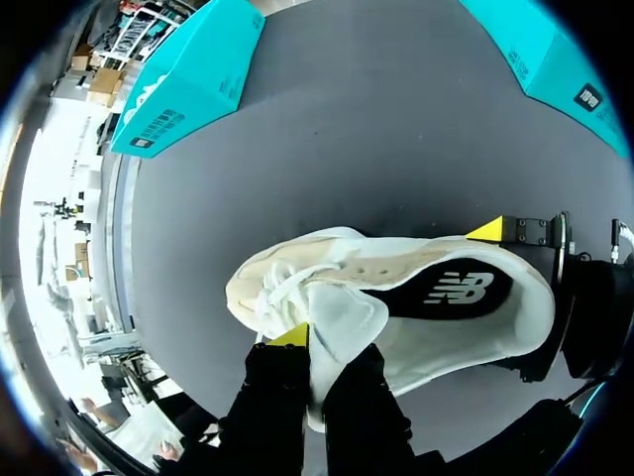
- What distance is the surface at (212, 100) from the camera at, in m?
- It's about 0.231 m away.
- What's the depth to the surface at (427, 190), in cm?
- It's roughly 17.7 cm from the lens.
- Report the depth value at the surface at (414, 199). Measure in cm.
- 18.3 cm.
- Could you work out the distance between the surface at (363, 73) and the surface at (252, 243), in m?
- It's about 0.261 m.
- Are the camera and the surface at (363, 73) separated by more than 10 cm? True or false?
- true
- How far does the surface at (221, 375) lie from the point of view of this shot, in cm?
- About 31.0 cm.
